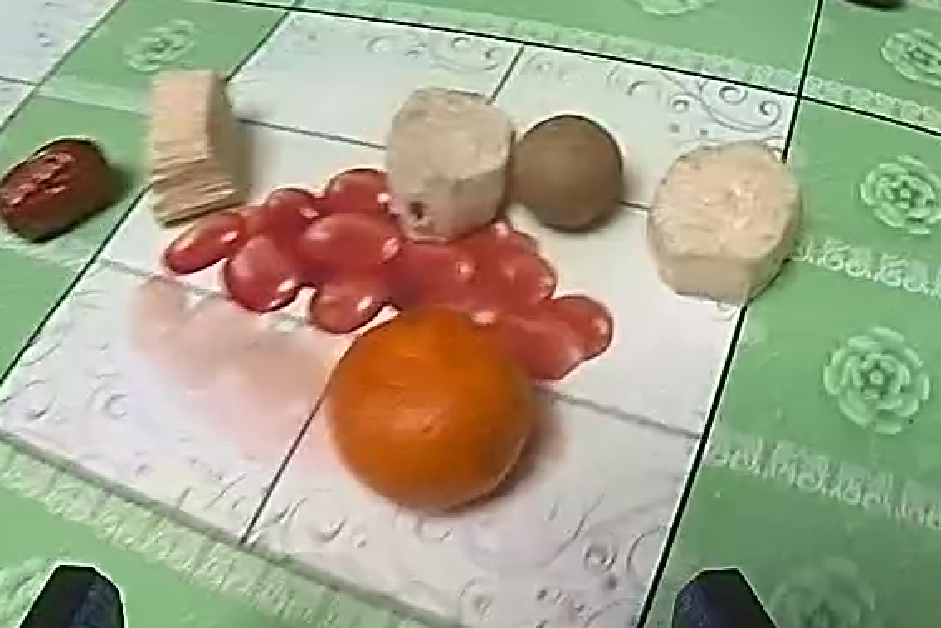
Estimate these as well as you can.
Distance of the orange at (433, 407) from the lens? In inches, please.
Answer: 6 in.
Planning a pinch grasp: is the orange at (433, 407) narrower than the 0.76 in finger gap? True or false?
Answer: False.
